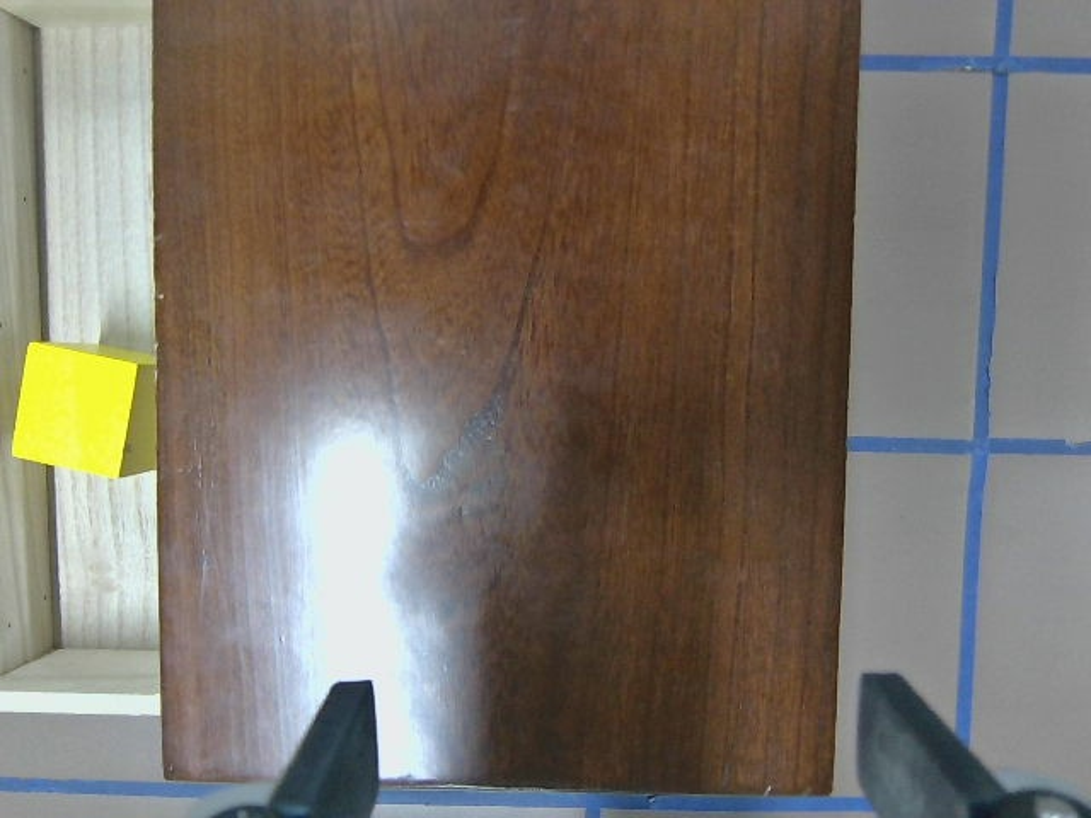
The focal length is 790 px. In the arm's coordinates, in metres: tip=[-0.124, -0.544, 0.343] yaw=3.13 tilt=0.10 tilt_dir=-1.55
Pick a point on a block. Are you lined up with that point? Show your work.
Block: at (86, 418)
Where the gripper would land: (587, 559)
Gap right in the image: about -0.209 m
Gap up in the image: about 0.057 m
Image right, in the arm's axes = (cos(yaw), sin(yaw)) = (cos(3.13), sin(3.13)) = (-1.000, 0.012)
Image up, in the arm's axes = (-sin(yaw), cos(yaw)) = (-0.012, -1.000)
Move = gap right * image right + gap up * image up = -0.209 * (-1.000, 0.012) + 0.057 * (-0.012, -1.000) = (0.208, -0.060) m
New position = tip + move = (-0.124, -0.544) + (0.208, -0.060) = (0.084, -0.604) m
Distance to move = sqrt(0.208^2 + (-0.060)^2) = 0.216 m
Lined up (within 0.02 m)? 0.216 >= 0.02, so no
